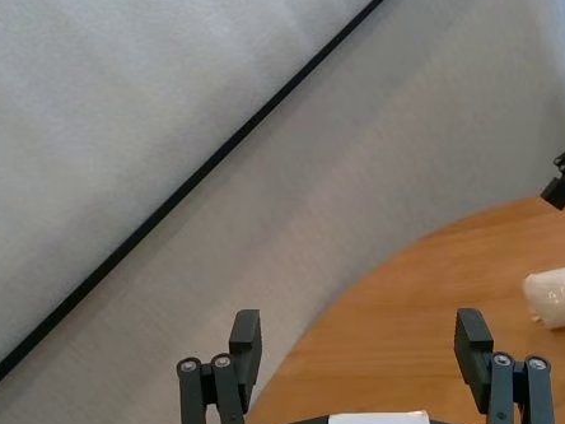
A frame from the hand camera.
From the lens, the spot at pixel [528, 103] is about 95.0 cm away.
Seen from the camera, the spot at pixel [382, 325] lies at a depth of 55.6 cm.
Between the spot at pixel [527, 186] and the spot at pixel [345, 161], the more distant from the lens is the spot at pixel [527, 186].
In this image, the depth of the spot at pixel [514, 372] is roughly 13.6 cm.
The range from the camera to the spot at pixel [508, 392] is 12.8 cm.
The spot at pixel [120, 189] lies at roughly 50.5 cm from the camera.
